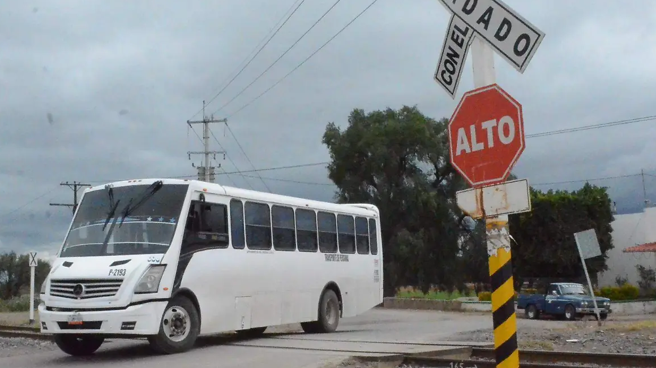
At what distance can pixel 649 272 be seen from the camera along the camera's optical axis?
4830 centimetres

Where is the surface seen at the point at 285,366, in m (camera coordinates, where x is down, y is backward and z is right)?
(2.70, -12.35, -0.63)

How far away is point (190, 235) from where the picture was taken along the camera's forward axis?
14.6 meters

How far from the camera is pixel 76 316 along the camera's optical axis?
13.2 m

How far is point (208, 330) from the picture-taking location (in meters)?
15.2

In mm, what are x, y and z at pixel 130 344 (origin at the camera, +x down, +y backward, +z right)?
(3288, -16856, -4037)

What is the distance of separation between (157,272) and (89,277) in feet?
3.57

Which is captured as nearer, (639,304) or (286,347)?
(286,347)

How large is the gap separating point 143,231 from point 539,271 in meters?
40.6

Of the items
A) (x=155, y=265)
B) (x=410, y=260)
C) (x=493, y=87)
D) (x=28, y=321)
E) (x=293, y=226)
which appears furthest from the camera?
(x=410, y=260)

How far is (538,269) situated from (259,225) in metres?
37.4

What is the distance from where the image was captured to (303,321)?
732 inches

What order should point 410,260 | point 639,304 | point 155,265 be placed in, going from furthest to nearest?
point 410,260 > point 639,304 > point 155,265

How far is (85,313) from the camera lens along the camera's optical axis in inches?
518

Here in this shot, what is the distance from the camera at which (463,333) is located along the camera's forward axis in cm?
2046

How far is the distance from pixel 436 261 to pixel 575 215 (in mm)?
11614

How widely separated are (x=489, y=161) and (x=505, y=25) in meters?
0.92

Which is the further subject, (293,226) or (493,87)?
(293,226)

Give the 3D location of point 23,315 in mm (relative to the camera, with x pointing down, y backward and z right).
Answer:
(6574, -40974, -15230)

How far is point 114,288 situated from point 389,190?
1824 inches

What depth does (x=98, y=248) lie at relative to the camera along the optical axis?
14.0 meters

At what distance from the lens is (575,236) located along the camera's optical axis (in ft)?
73.9

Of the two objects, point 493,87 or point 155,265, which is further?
point 155,265
